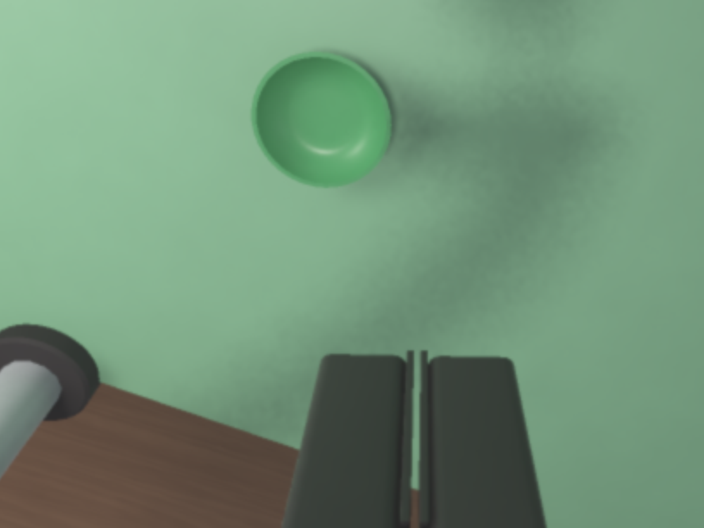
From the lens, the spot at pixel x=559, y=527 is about 591 millimetres away.
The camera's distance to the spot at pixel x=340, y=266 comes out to 457 millimetres.
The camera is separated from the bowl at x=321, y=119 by 396 millimetres.
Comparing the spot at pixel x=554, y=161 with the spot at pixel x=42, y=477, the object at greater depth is the spot at pixel x=42, y=477.
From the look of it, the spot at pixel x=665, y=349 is 467 millimetres from the camera.
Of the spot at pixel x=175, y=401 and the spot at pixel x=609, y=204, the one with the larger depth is the spot at pixel x=175, y=401.
